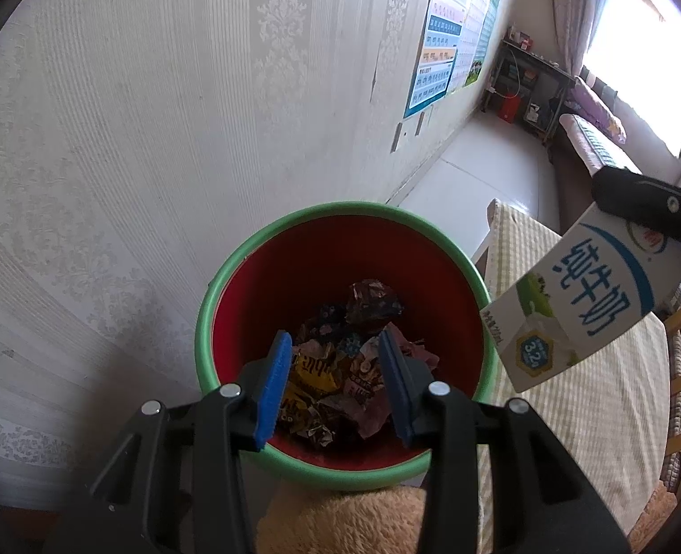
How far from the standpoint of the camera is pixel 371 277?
321mm

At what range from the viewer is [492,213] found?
0.345 meters

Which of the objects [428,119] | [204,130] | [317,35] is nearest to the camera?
[204,130]

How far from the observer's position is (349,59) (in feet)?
0.938

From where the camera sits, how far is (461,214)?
3.239 ft

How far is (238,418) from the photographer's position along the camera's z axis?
2.73 inches

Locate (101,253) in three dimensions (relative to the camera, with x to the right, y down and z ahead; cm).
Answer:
(-19.9, -1.8, 16.4)

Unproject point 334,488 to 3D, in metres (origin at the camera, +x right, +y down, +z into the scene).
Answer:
(-0.003, 0.126, 0.128)

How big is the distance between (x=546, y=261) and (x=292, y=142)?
307mm

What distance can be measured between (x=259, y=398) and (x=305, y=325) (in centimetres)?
30.1

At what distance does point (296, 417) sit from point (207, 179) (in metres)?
0.283

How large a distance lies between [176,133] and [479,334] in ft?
1.000

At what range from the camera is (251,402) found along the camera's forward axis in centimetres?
7.5

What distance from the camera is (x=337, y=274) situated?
0.323 metres

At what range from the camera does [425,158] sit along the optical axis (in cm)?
99.1

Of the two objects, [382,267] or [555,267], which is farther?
[382,267]

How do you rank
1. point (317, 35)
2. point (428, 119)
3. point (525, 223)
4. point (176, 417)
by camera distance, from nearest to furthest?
point (176, 417) → point (317, 35) → point (525, 223) → point (428, 119)

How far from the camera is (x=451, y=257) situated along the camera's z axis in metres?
0.238

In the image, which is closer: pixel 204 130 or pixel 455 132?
pixel 204 130

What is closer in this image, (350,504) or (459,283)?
(350,504)

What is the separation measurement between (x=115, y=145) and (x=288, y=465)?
0.791ft

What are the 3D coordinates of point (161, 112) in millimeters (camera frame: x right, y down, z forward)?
(-136, -124, 148)

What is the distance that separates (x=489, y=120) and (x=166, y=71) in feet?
7.525
